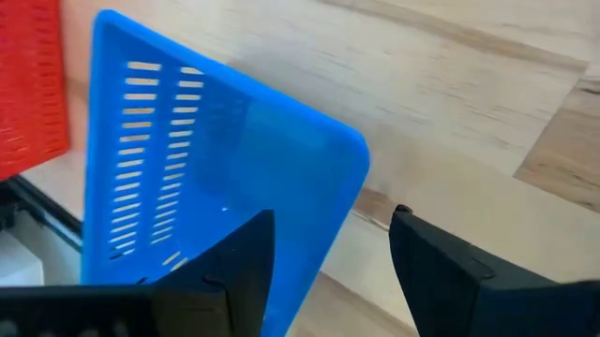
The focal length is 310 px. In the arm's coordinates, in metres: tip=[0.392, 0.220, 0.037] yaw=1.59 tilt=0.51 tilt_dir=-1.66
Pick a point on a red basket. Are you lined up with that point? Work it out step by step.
Red basket: pixel (34, 134)
Spot straight below the gripper: (370, 186)
Offset right in the image ≈ -0.251 m
Offset up in the image ≈ 0.008 m
Image right, in the arm's axes = (cos(yaw), sin(yaw)) = (cos(1.59), sin(1.59)) = (-0.019, 1.000)
Image up, in the arm's axes = (-sin(yaw), cos(yaw)) = (-1.000, -0.019)
Move = offset right × image right + offset up × image up = -0.251 × (-0.019, 1.000) + 0.008 × (-1.000, -0.019) = (-0.003, -0.251) m
Target = tip + move = (0.392, 0.220) + (-0.003, -0.251) = (0.389, -0.031) m
Distance to move = √((-0.003)² + (-0.251)²) = 0.251 m
Lined up (within 0.02 m)? 0.251 ≥ 0.02, so no
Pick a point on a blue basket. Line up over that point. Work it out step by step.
Blue basket: pixel (211, 151)
Spot straight below the gripper: (370, 186)
Offset right in the image ≈ -0.092 m
Offset up in the image ≈ 0.009 m
Image right, in the arm's axes = (cos(yaw), sin(yaw)) = (cos(1.59), sin(1.59)) = (-0.019, 1.000)
Image up, in the arm's axes = (-sin(yaw), cos(yaw)) = (-1.000, -0.019)
Move = offset right × image right + offset up × image up = -0.092 × (-0.019, 1.000) + 0.009 × (-1.000, -0.019) = (-0.007, -0.092) m
Target = tip + move = (0.392, 0.220) + (-0.007, -0.092) = (0.385, 0.128) m
Distance to move = √((-0.007)² + (-0.092)²) = 0.092 m
Lined up before the move (within 0.02 m)? 0.092 ≥ 0.02, so no
